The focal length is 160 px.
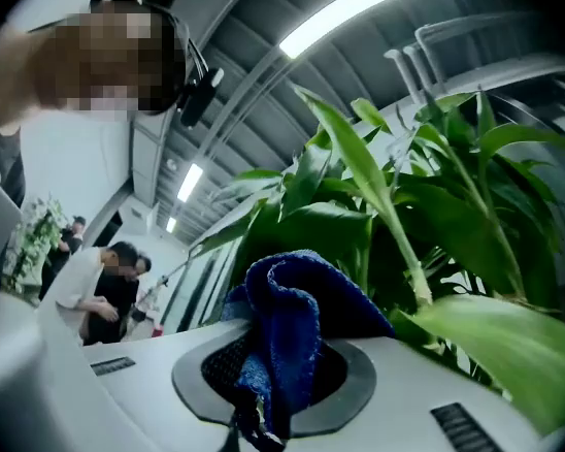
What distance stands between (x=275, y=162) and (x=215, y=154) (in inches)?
44.26

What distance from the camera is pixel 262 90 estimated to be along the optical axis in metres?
1.628

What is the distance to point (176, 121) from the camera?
2.110 m

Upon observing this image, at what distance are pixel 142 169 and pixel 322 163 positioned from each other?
4.314 meters

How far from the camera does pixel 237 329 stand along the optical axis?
2.88 inches

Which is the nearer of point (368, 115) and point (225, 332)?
point (225, 332)

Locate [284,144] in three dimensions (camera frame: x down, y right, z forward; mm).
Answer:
(-1240, 28, 2253)

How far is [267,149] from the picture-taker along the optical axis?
2.344m

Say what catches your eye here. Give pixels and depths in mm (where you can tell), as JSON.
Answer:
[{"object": "cloth", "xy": [285, 334], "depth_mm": 72}, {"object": "wide pale-green leaf", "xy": [506, 345]}]

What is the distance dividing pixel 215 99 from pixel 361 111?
2362mm

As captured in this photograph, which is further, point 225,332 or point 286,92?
point 286,92

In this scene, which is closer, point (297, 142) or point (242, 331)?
point (242, 331)

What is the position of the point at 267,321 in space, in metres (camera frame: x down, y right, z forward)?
(0.051, -0.008, 0.075)

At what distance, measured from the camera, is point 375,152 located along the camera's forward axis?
1.155 metres

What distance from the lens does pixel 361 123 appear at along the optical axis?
1.621m

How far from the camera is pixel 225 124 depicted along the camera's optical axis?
2113 millimetres

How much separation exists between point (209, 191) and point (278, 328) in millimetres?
3871

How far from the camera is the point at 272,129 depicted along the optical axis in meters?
2.086
